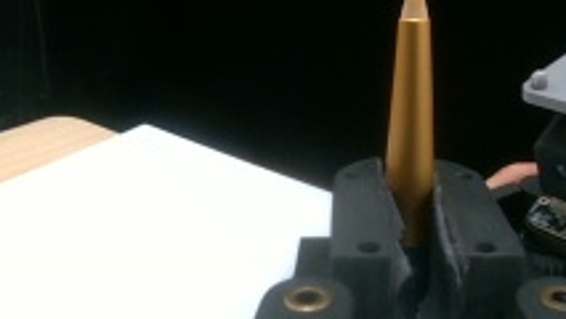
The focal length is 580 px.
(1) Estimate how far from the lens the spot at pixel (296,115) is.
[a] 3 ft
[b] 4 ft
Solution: b
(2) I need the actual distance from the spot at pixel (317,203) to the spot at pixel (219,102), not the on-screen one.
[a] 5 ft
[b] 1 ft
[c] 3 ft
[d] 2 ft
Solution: c
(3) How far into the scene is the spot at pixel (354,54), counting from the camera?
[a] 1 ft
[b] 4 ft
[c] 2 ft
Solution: b
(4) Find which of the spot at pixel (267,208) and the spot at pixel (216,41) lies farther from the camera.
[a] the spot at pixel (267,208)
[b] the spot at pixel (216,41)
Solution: b
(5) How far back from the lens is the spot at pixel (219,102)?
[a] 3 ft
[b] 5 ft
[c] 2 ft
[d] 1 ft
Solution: b
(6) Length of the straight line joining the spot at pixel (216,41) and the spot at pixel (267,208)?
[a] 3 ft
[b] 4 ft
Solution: a
